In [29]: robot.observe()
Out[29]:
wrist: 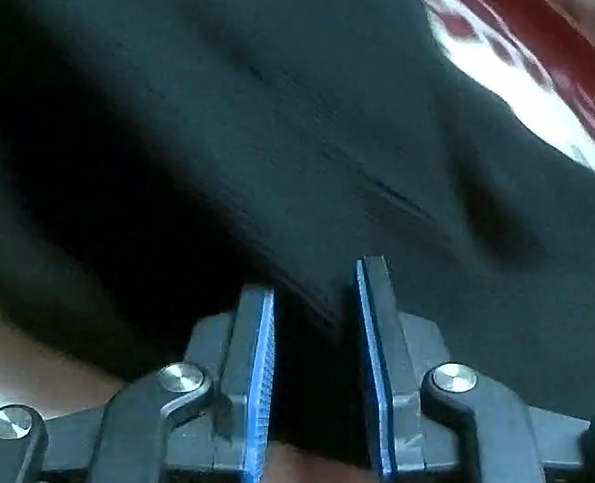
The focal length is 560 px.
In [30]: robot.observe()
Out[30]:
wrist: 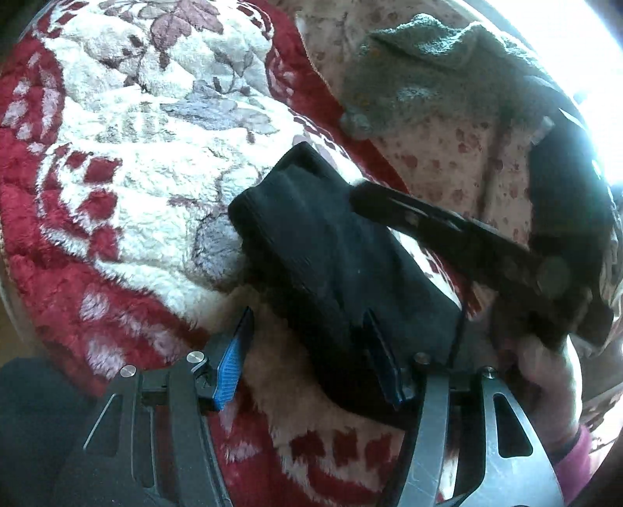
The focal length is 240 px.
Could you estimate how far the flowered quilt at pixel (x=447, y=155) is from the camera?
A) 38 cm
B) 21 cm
A)
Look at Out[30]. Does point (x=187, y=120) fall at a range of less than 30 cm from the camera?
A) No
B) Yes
B)
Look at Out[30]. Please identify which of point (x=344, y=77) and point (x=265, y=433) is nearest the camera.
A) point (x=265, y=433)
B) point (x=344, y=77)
A)
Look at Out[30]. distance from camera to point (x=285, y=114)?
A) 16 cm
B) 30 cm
B)
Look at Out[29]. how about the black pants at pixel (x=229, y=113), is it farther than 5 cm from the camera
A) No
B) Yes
B)
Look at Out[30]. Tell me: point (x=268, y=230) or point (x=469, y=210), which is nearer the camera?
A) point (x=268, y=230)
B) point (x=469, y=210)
A)
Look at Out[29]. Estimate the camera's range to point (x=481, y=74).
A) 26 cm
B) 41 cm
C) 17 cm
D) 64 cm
A)
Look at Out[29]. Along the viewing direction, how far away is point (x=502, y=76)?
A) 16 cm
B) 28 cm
B)
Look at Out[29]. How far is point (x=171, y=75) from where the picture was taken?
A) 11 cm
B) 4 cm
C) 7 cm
A)
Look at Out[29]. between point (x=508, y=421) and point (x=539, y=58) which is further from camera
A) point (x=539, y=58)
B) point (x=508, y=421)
A)
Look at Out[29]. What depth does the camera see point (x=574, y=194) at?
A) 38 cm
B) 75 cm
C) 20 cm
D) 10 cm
C)
